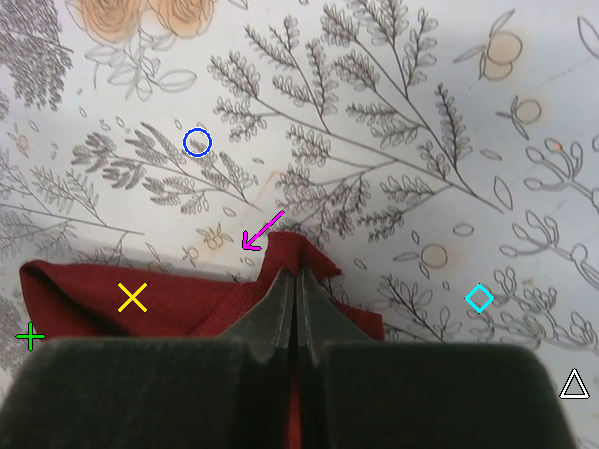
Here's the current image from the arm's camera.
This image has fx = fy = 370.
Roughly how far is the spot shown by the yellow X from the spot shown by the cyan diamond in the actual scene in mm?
157
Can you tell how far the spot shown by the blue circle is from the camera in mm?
159
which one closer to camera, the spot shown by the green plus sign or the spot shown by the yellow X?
spot shown by the yellow X
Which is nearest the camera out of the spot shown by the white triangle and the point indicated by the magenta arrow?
spot shown by the white triangle
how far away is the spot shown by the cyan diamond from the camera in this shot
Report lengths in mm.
130
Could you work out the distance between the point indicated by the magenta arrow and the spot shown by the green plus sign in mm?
193
